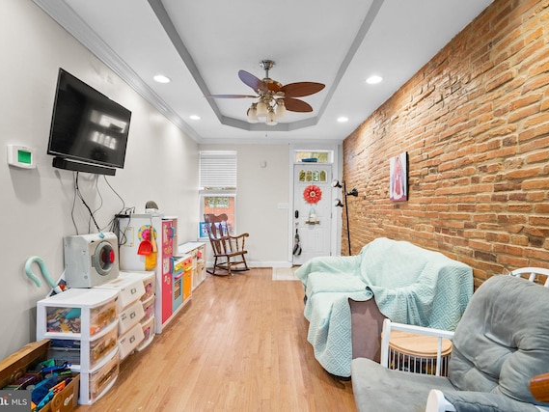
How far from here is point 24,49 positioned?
162 cm

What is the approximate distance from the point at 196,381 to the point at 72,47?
8.58 ft

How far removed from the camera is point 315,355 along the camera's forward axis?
210 cm

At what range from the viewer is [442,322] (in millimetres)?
1848

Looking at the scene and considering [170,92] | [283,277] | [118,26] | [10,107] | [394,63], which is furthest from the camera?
[283,277]

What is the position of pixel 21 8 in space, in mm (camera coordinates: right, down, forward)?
(-1487, -1163, 1590)

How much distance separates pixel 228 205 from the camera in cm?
548

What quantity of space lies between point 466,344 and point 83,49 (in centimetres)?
312

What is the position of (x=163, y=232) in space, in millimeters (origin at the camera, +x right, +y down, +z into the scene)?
(-1125, 263, 2747)

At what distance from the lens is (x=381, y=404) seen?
1125 mm

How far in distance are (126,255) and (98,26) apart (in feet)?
6.31

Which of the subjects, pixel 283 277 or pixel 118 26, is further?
pixel 283 277

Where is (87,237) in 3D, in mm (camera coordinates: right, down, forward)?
(-1385, 235, 2002)

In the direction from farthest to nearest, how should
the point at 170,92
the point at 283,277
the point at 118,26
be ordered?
the point at 283,277
the point at 170,92
the point at 118,26

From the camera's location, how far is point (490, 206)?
5.63 feet

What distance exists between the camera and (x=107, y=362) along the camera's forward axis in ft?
6.06

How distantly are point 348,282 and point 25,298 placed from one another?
2574mm

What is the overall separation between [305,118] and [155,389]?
4.06 metres

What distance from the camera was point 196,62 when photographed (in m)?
2.79

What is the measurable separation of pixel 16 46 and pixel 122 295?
1.72 meters

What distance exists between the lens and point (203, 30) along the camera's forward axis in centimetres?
227

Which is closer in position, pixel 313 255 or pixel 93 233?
pixel 93 233
